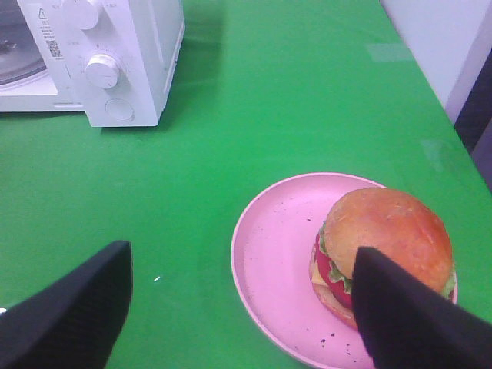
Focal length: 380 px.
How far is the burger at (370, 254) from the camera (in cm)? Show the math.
Physical size: about 12.4 cm
Edge pixels: (310, 274), (445, 230)
Size in the image = sqrt((445 - 310)^2 + (274 - 230)^2) = 142 px
Distance = focal length * physical size / size in the image = 380 * 12.4 / 142 = 33.2 cm
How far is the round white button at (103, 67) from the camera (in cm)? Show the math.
Physical size: about 3.7 cm
Edge pixels: (97, 85), (109, 55)
Size in the image = sqrt((109 - 97)^2 + (85 - 55)^2) = 32 px
Distance = focal length * physical size / size in the image = 380 * 3.7 / 32 = 43.9 cm
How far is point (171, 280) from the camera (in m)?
0.388
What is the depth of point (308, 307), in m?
0.366
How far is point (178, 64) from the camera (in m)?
0.640
